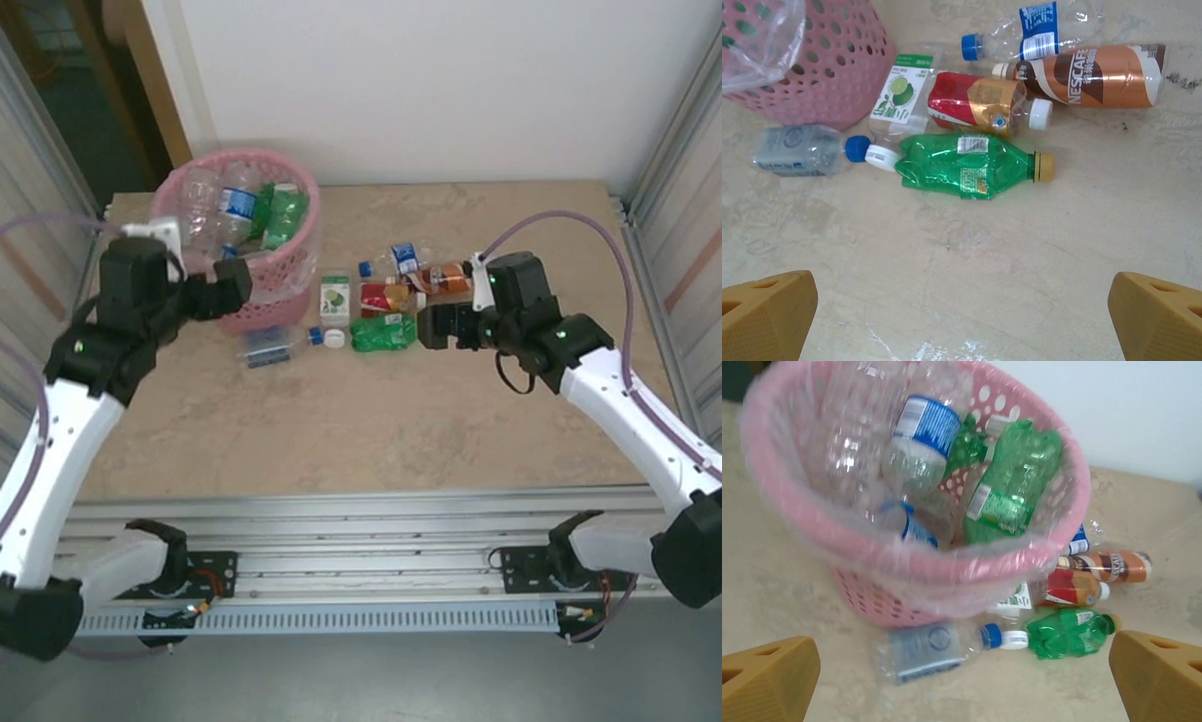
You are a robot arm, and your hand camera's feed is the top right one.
I'd like the distance from the camera to the liner bag at (759, 38). Answer in a sentence.
It's roughly 25.0 cm from the lens.
Range to the lime-label bottle at (898, 93)? Answer in a sentence.
It's 34.8 cm away.
Range to the crushed green bottle at (962, 168)? Answer in a sentence.
The camera is 30.1 cm from the crushed green bottle at (962, 168).
